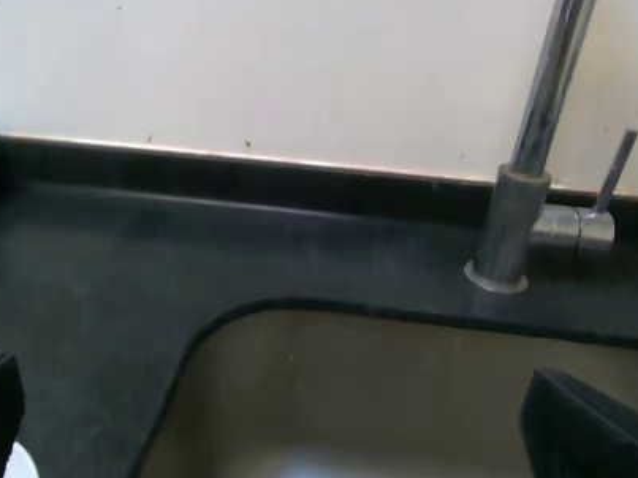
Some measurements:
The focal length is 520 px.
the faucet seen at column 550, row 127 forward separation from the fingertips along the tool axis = 27.5 cm
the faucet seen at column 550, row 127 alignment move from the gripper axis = right 18.3 cm and down 4.2 cm
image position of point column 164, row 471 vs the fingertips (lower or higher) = lower
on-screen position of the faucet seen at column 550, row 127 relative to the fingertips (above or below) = above
